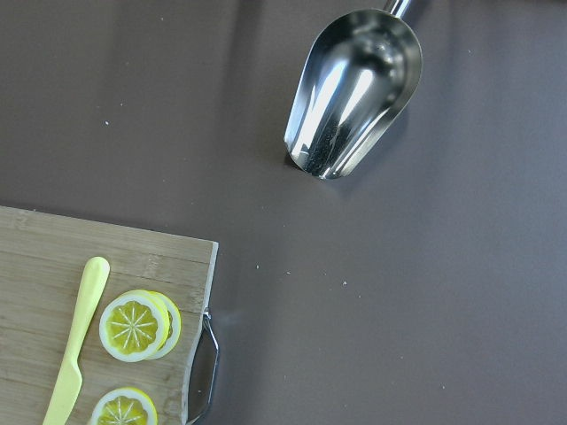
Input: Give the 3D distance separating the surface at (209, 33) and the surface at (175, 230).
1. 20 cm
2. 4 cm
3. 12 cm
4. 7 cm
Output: 1
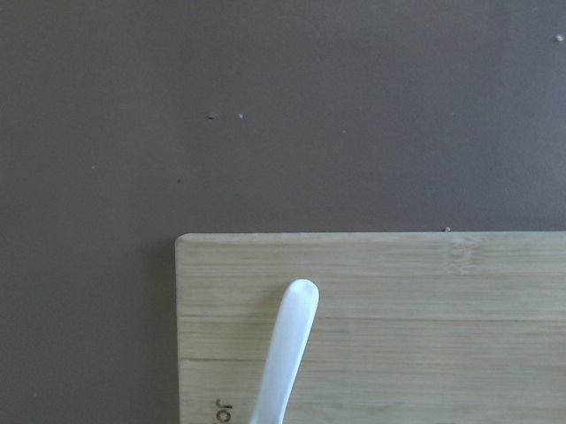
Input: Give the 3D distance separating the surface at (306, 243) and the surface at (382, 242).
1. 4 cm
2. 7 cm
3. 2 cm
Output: 1
